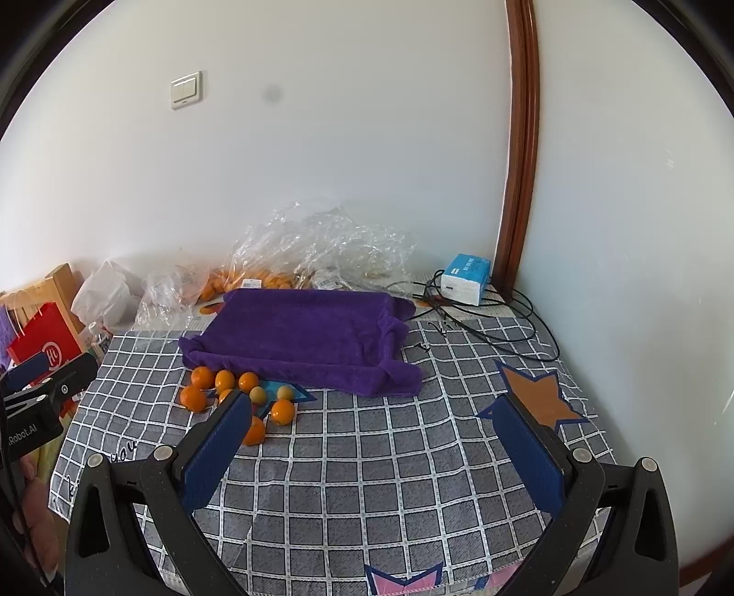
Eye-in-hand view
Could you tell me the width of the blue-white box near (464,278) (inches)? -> around 3.7 in
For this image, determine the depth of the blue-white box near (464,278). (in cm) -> around 57.2 cm
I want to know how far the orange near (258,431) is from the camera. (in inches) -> around 12.5 in
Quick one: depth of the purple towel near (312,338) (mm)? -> around 492 mm
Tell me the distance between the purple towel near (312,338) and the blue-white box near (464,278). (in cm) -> around 33.3 cm
